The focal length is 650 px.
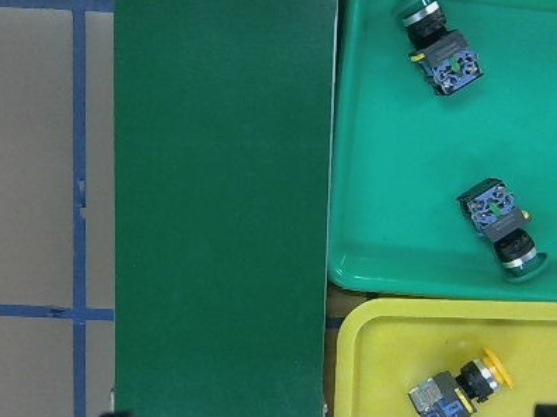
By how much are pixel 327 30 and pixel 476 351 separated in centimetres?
30.1

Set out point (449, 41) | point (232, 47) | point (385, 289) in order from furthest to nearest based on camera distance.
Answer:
point (385, 289)
point (449, 41)
point (232, 47)

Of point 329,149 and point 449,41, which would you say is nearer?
point 329,149

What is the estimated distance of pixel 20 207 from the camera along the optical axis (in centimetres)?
52.5

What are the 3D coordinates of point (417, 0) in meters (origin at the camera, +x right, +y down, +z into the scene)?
(0.103, -0.154, 0.480)

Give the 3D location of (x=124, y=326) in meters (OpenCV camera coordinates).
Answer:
(-0.110, 0.084, 0.467)

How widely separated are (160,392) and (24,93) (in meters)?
0.253

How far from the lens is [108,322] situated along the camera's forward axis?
54.3 centimetres

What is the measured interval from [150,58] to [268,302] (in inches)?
7.46

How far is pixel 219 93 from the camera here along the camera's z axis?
44.8 centimetres

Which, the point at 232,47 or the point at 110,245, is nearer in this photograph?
the point at 232,47

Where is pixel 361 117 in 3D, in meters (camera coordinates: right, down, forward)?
(0.067, -0.074, 0.525)

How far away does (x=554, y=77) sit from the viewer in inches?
20.71

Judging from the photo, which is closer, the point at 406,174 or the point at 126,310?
the point at 126,310

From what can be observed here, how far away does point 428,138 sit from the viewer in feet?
1.740

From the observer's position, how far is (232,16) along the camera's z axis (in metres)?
0.440

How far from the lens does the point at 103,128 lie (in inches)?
20.38

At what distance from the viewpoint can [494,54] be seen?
521 mm

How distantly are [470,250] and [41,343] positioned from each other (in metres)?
0.364

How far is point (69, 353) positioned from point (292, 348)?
0.196m

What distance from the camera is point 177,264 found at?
463 millimetres

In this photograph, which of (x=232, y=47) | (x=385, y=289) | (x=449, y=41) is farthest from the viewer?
(x=385, y=289)

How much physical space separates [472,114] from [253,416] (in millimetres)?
292
